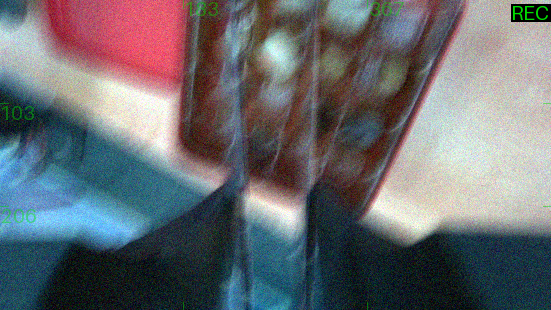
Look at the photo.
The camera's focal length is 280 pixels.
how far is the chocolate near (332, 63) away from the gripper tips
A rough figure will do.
About 12 centimetres
